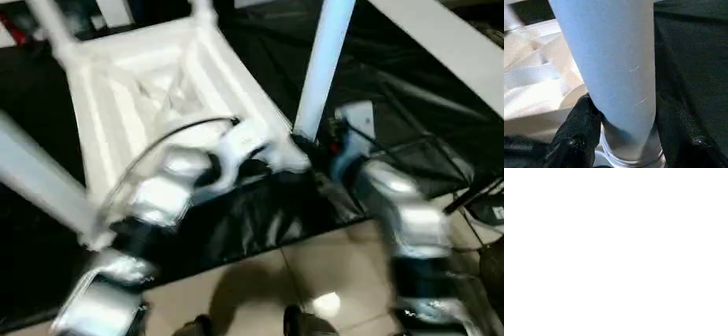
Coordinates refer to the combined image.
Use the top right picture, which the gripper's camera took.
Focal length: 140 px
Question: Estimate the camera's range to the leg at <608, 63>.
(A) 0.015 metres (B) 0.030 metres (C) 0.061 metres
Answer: (C)

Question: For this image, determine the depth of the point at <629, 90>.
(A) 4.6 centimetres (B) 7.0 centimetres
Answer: (B)

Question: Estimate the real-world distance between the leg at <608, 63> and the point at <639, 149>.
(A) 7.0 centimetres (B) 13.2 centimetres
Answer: (A)

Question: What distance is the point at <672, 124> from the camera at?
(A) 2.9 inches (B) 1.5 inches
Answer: (A)

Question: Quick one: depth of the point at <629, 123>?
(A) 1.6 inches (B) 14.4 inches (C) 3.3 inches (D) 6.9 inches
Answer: (C)

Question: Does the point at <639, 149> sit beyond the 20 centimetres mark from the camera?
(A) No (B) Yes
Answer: (A)

